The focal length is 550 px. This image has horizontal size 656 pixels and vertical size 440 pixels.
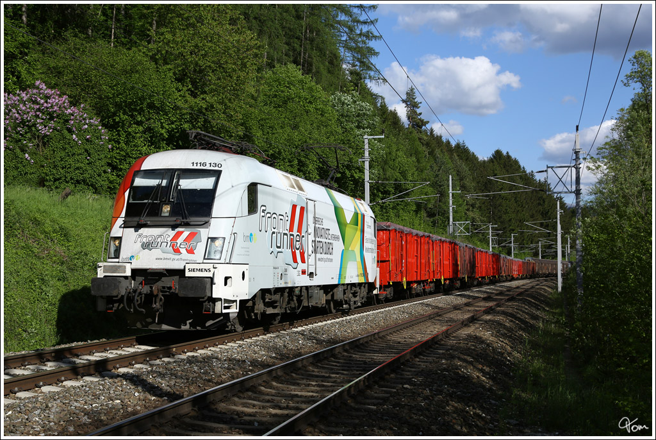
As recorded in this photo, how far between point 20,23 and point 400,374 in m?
23.6

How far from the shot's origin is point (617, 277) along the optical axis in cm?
1096

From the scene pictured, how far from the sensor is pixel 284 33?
4641 centimetres

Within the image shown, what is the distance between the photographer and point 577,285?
67.3 ft

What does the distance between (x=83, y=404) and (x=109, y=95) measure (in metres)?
17.8

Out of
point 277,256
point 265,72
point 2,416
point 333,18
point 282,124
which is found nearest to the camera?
point 2,416

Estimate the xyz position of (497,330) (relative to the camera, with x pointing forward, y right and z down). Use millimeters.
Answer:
(15711, 4829, 3149)

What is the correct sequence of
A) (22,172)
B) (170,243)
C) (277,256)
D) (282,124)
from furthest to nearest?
(282,124) → (22,172) → (277,256) → (170,243)

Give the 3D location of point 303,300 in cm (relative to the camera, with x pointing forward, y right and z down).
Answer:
(1408, -61, 205)

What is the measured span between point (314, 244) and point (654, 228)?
853 centimetres

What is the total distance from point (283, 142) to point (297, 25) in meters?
21.9

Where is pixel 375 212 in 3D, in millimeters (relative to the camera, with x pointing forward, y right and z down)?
(42469, 3627, -568)

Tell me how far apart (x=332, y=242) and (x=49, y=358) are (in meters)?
8.47

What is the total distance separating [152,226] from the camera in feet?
33.2

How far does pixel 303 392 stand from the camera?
7602 millimetres

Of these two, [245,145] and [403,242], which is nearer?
[245,145]

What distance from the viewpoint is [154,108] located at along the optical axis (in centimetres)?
2236

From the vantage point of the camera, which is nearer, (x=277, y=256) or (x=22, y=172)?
(x=277, y=256)

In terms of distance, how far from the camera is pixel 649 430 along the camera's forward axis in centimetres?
676

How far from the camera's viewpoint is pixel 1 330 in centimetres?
693

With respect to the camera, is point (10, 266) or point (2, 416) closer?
point (2, 416)

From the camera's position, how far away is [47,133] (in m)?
19.2

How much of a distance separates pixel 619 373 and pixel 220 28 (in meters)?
23.8
